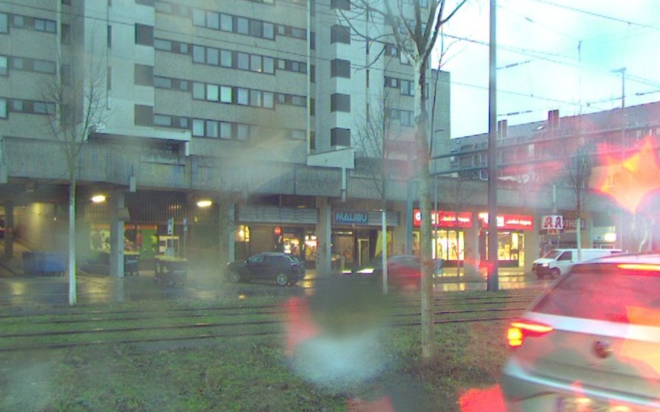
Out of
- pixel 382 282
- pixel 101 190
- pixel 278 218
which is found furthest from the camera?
pixel 278 218

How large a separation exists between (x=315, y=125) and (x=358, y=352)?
54254mm

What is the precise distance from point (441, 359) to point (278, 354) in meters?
1.91

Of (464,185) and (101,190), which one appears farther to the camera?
(464,185)

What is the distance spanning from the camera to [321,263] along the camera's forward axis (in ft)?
158

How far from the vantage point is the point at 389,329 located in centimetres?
1099

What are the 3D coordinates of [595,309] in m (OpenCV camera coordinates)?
(1.50, 0.58, 4.41)

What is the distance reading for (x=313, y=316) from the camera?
1273 cm

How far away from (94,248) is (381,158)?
25.2 m

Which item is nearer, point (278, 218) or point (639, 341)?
point (639, 341)

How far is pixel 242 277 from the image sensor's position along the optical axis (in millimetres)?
36528

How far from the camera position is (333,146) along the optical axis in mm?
58630

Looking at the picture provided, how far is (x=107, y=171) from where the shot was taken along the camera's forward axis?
116ft

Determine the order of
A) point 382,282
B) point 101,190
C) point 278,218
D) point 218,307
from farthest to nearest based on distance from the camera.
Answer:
1. point 278,218
2. point 101,190
3. point 382,282
4. point 218,307

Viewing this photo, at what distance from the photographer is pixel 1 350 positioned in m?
7.65

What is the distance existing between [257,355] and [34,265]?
3256 cm

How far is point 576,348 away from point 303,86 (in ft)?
192

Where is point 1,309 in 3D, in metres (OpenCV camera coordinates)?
(-6.36, 1.91, 13.22)

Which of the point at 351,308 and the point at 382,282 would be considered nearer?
the point at 351,308

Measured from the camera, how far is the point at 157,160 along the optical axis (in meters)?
38.9

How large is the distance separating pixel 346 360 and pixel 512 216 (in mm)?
53850

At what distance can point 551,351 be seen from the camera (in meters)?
4.51

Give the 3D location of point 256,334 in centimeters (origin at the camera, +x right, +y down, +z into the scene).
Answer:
(-102, 169, 978)
